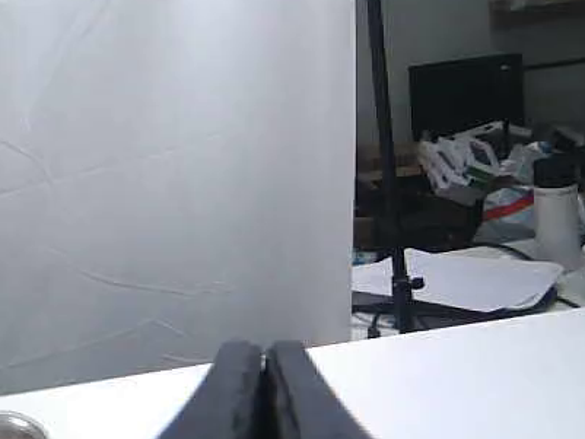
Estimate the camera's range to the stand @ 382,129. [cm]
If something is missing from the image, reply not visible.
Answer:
103.6
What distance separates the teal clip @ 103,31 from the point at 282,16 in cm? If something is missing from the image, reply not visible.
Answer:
not visible
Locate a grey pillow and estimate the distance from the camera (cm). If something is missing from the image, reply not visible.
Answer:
not visible
